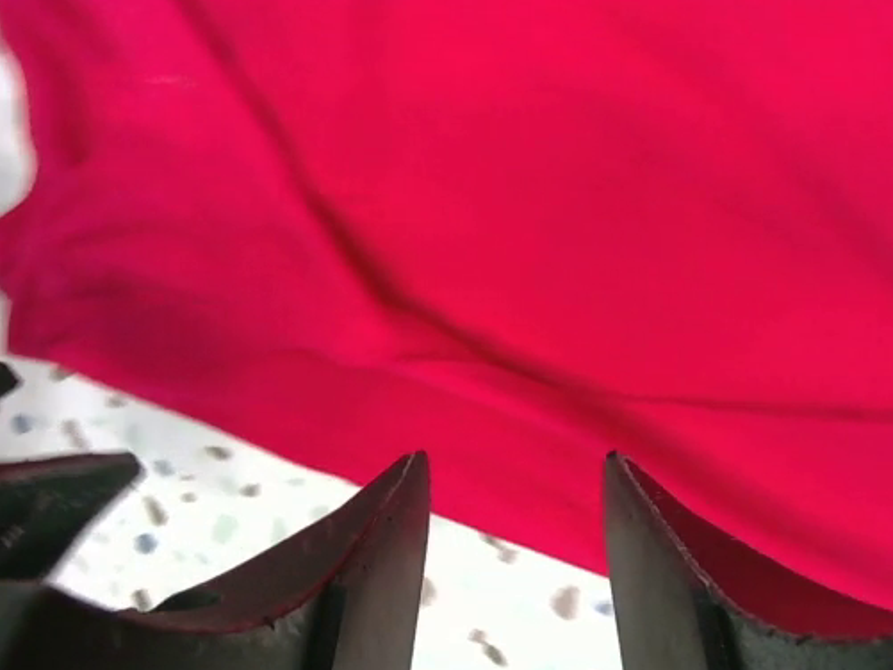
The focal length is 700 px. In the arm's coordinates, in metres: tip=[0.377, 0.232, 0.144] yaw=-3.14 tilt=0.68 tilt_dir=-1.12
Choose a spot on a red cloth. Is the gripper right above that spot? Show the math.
Red cloth: pixel (713, 214)
Spot straight below the gripper: (629, 347)
Gap right in the image ≈ 0.028 m
Gap up in the image ≈ 0.049 m
Image right, in the arm's axes = (cos(yaw), sin(yaw)) = (cos(-3.14), sin(-3.14)) = (-1.000, -0.002)
Image up, in the arm's axes = (-sin(yaw), cos(yaw)) = (0.002, -1.000)
Move = gap right × image right + gap up × image up = 0.028 × (-1.000, -0.002) + 0.049 × (0.002, -1.000) = (-0.028, -0.049) m
Target = tip + move = (0.377, 0.232) + (-0.028, -0.049) = (0.349, 0.183) m
Distance to move = √((-0.028)² + (-0.049)²) = 0.056 m
Lined up (within 0.02 m)? 0.056 ≥ 0.02, so no
